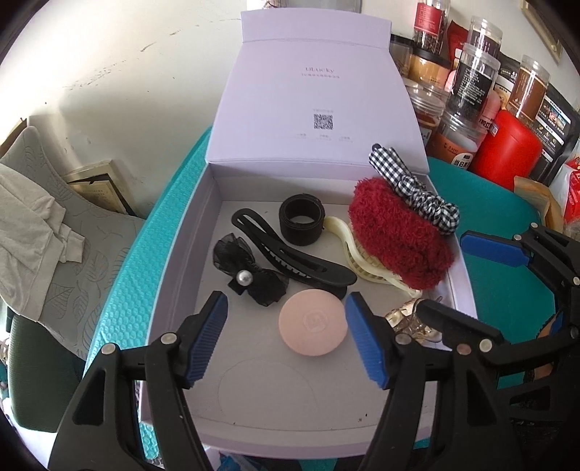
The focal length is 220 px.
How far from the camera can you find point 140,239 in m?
0.221

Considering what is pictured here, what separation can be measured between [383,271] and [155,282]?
213 millimetres

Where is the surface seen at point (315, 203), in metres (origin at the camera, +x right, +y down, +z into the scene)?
(0.027, -0.028, 0.207)

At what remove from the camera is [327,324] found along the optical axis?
15.0 cm

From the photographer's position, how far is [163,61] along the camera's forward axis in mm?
297

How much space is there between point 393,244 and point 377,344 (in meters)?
0.095

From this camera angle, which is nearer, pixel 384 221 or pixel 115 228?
pixel 384 221

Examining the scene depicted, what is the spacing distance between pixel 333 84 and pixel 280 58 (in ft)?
0.283

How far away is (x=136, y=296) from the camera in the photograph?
18.1cm

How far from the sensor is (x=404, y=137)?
0.197 metres

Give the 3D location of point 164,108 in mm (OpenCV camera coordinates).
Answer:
(-276, -283, 389)

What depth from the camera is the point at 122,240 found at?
54.3cm

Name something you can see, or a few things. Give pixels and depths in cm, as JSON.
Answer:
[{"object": "pearl", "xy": [244, 278], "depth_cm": 15.6}, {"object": "pink round compact", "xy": [313, 323], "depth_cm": 15.0}, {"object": "long black hair clip", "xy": [290, 255], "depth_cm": 18.7}, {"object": "open lilac box", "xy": [181, 232], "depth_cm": 15.9}]

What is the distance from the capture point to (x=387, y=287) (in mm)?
185

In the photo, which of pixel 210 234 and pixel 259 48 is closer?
pixel 210 234

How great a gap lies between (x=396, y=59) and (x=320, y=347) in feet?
1.370

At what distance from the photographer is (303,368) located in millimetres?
151

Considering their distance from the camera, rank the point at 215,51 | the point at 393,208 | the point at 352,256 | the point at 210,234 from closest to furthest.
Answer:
the point at 393,208
the point at 352,256
the point at 210,234
the point at 215,51
